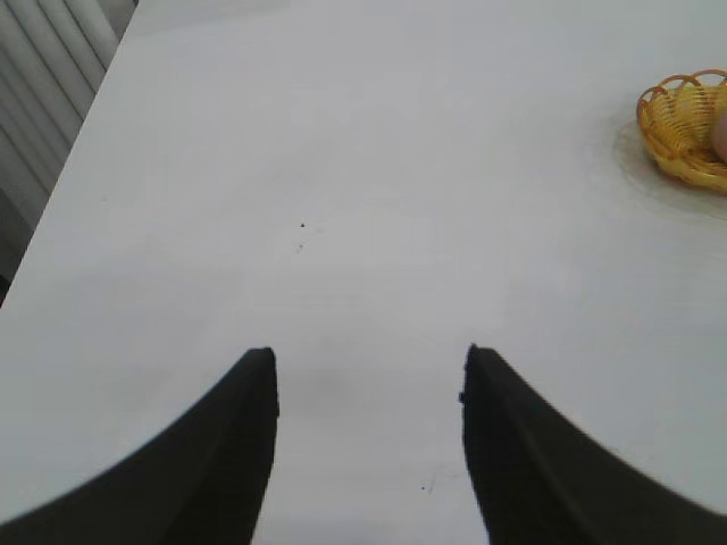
**Where along the depth axis is the surface at (28, 36), counting from the camera? Answer in a sentence.**
I'd say 22.1 in.

**Under 40 in from the camera, the surface at (220, 175)? Write 1 for yes and 0 for no.**
1

**Does the surface at (203, 116) appear closer to the camera than the surface at (450, 312) in this picture? Write 1 for yes and 0 for no.**
0

**Quick one: how much further out is the surface at (175, 149) than the surface at (557, 432)? Tell me briefly.**
15.9 in behind.

